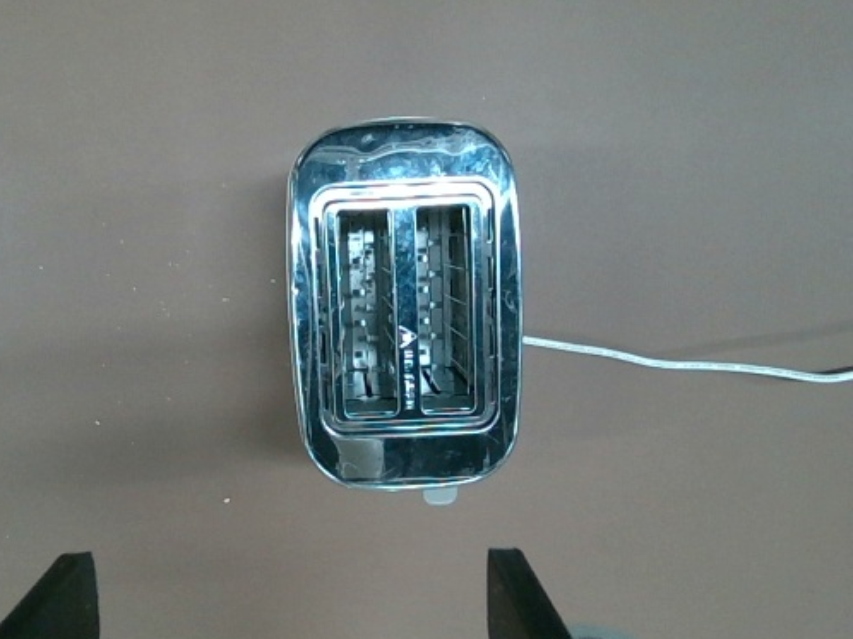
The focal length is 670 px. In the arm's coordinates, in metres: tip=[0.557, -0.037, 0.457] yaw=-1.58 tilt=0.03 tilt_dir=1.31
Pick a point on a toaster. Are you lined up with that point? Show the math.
Toaster: pixel (405, 324)
Going straight down, the gripper lands at: (330, 365)
Error right in the picture ~ 0.050 m
Error up in the picture ~ 0.026 m
Picture right, in the arm's axes = (cos(yaw), sin(yaw)) = (cos(-1.58), sin(-1.58)) = (-0.009, -1.000)
Picture up, in the arm's axes = (-sin(yaw), cos(yaw)) = (1.000, -0.009)
Move = error right * picture right + error up * picture up = 0.050 * (-0.009, -1.000) + 0.026 * (1.000, -0.009) = (0.026, -0.050) m
Target = tip + move = (0.557, -0.037) + (0.026, -0.050) = (0.583, -0.087) m
Distance to move = sqrt(0.026**2 + (-0.050)**2) = 0.056 m
Lined up (within 0.02 m)? 0.056 >= 0.02, so no
